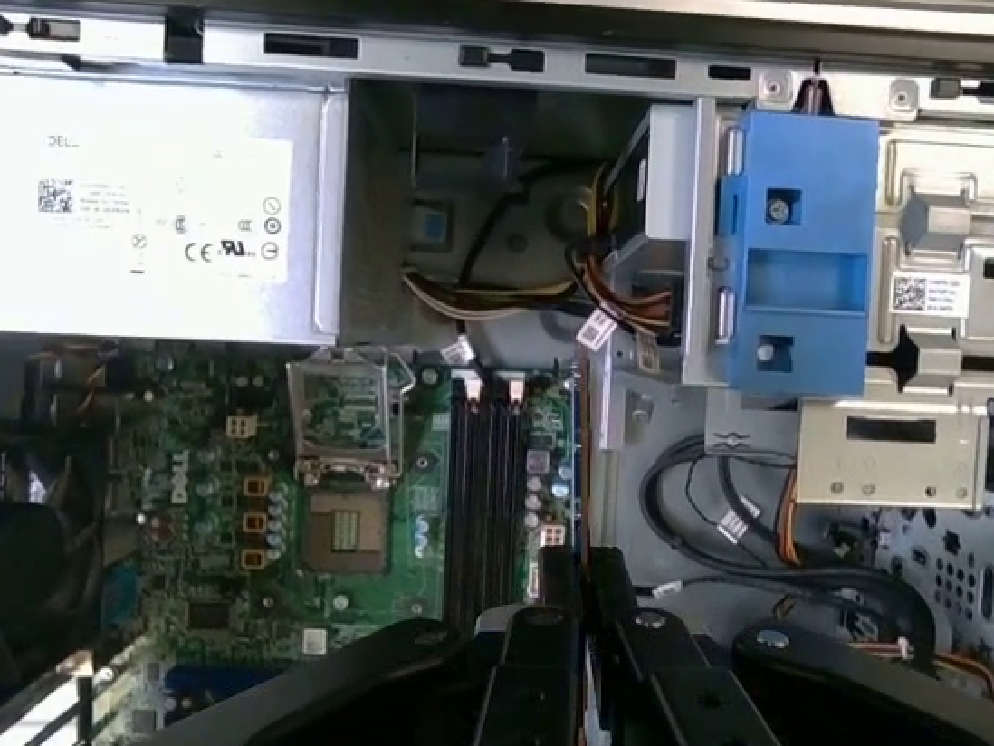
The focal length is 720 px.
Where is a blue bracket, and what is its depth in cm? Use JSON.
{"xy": [797, 207], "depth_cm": 21.2}
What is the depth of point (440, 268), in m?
0.367
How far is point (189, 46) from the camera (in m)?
0.203
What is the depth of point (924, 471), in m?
0.222
